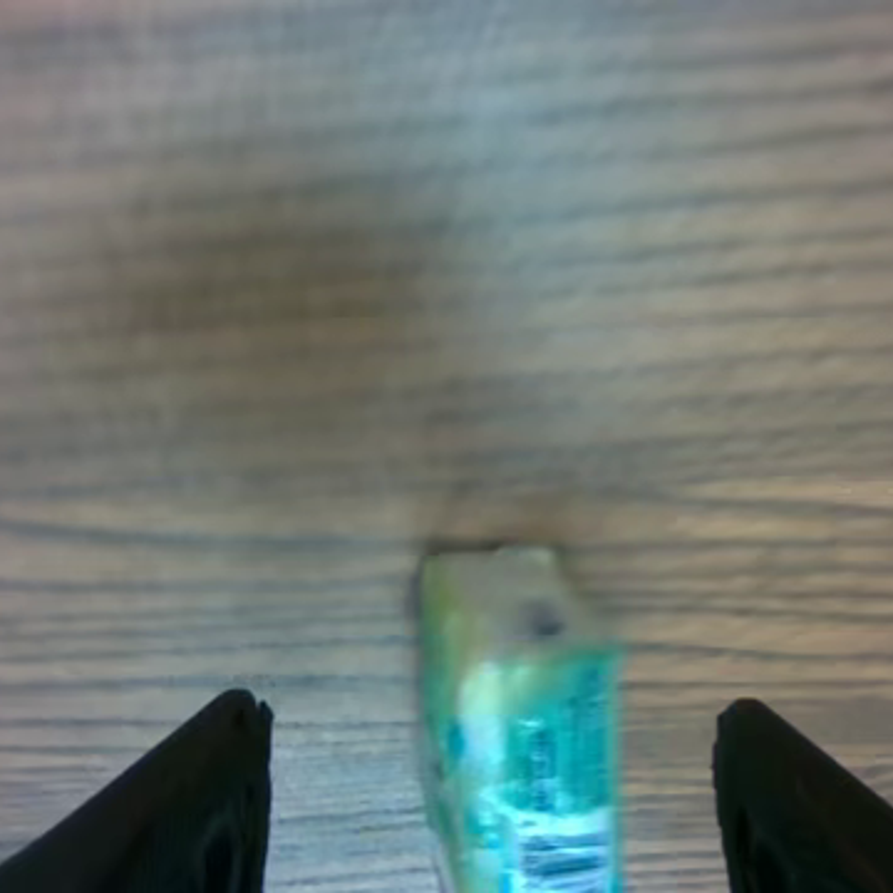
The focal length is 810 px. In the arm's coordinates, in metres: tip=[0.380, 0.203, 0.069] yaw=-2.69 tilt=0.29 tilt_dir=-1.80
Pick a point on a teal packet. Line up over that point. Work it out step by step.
Teal packet: pixel (522, 653)
Spot straight below the gripper: (472, 624)
Offset right in the picture ~ 0.007 m
Offset up in the picture ~ -0.002 m
Picture right, in the arm's axes = (cos(yaw), sin(yaw)) = (cos(-2.69), sin(-2.69)) = (-0.900, -0.436)
Picture up, in the arm's axes = (-sin(yaw), cos(yaw)) = (0.436, -0.900)
Move = offset right * picture right + offset up * picture up = 0.007 * (-0.900, -0.436) + (-0.002) * (0.436, -0.900) = (-0.007, -0.001) m
New position = tip + move = (0.380, 0.203) + (-0.007, -0.001) = (0.373, 0.202) m
Distance to move = sqrt((-0.007)**2 + (-0.001)**2) = 0.007 m
Lined up before the move (within 0.02 m)? 0.007 < 0.02, so yes
